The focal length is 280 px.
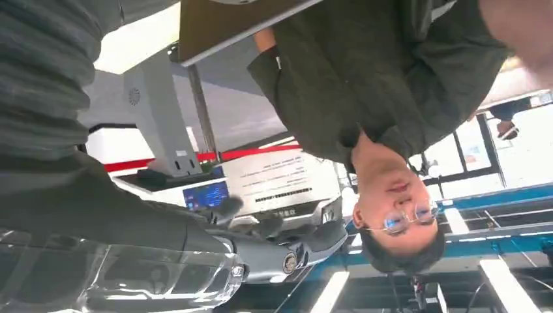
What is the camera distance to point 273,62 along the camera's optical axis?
699 mm

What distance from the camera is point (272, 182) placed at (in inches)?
249.27

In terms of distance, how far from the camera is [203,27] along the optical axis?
0.673 feet

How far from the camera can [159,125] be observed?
1397 millimetres

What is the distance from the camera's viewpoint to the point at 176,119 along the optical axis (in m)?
1.491

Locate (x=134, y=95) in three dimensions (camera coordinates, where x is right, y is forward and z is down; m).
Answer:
(-0.733, 1.446, -0.326)

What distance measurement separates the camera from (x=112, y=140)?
10.029ft

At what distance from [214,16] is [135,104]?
1432 millimetres

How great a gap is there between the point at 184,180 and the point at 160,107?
399 millimetres

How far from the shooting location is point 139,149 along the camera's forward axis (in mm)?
3186

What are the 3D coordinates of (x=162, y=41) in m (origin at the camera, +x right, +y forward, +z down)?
(-0.244, 0.596, -0.249)

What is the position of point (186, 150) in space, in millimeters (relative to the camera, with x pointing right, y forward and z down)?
(-471, 1474, -44)

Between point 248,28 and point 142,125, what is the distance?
1.418m

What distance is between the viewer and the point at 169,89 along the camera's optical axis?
1.510 m

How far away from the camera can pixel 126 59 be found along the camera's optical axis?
0.629 meters
